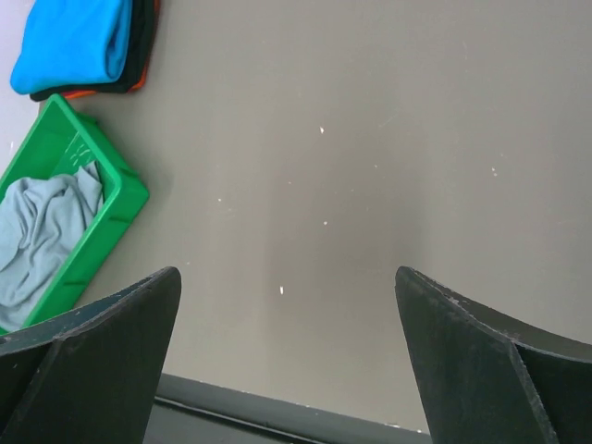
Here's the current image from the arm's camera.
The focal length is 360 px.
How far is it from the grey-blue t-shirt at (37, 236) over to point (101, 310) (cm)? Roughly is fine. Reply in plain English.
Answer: It comes to 58cm.
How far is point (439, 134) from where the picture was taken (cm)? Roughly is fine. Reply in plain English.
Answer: Roughly 35cm from the viewpoint.
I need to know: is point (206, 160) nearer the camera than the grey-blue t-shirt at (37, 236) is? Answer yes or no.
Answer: Yes.
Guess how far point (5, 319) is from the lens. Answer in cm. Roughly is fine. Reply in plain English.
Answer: Roughly 59cm from the viewpoint.
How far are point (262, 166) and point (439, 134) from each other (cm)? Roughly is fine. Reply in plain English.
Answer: Estimated: 20cm.
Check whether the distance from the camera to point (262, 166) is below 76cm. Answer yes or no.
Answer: Yes.
